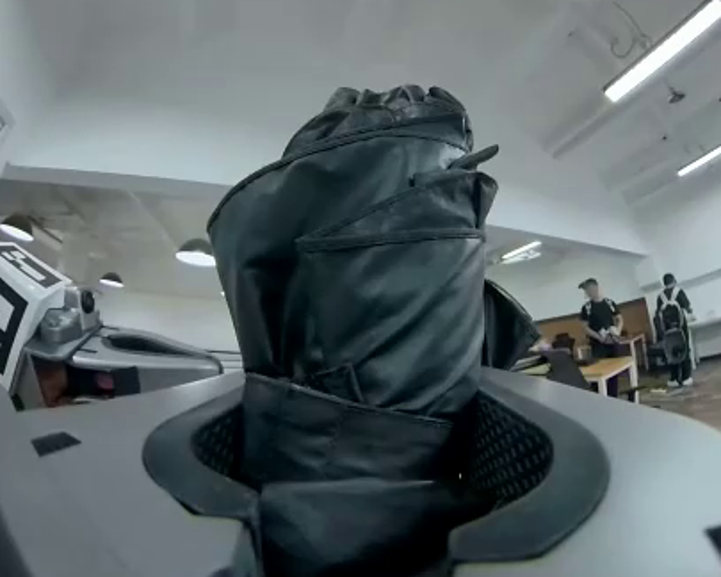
The spot at 526,171 has a depth from the camera of 2.49m.
From where the picture was taken, the spot at 193,323 is about 6.23m away.
A straight line from the spot at 513,255 to the spot at 193,323 would be 7.63m long.
Taking depth into account, the spot at 583,20 and the spot at 526,171 are 1.67m apart.
The range from the camera to the spot at 353,43 is 1.77m.
Measured from the camera, the spot at 145,132 is 1.35m away.
In camera coordinates, the spot at 328,61 has a depth of 1.91m.
